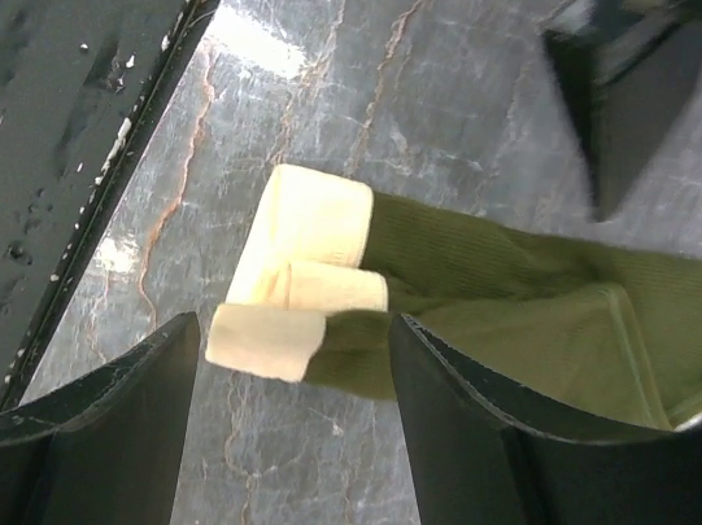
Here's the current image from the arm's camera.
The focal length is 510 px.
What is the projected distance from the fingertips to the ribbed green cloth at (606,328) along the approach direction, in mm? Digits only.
34
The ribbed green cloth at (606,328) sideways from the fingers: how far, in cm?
right: 13.3
